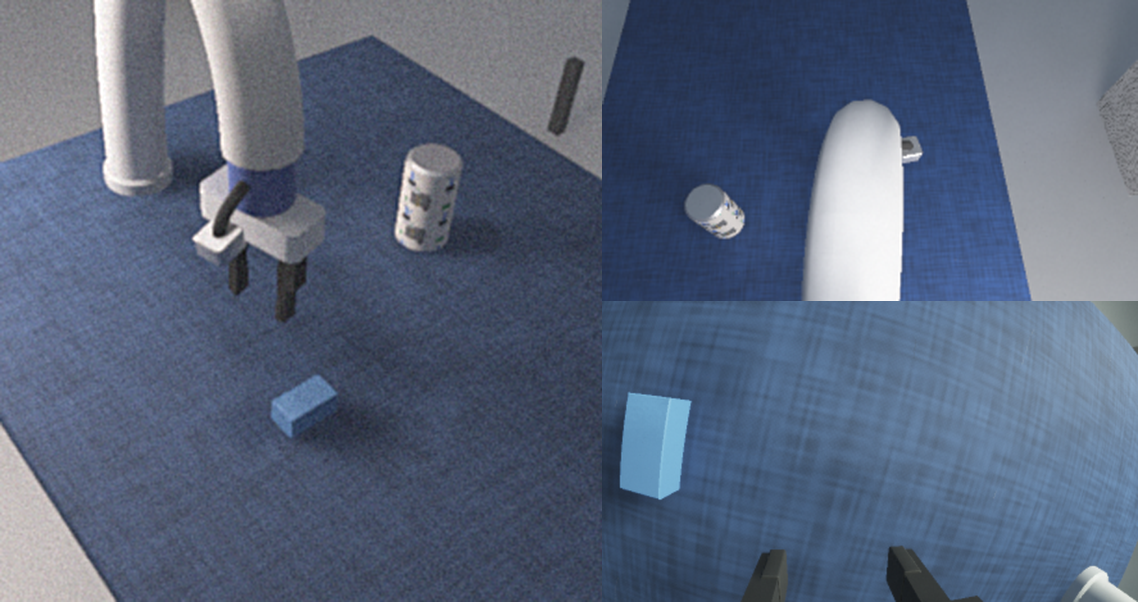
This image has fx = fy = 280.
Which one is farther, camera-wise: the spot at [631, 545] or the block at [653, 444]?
The spot at [631, 545].
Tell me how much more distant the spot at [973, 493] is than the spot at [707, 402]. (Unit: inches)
1.7 inches.
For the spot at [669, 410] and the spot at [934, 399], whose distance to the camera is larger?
The spot at [934, 399].
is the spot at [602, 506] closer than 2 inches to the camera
No.
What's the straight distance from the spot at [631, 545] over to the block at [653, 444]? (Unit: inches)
4.0 inches.
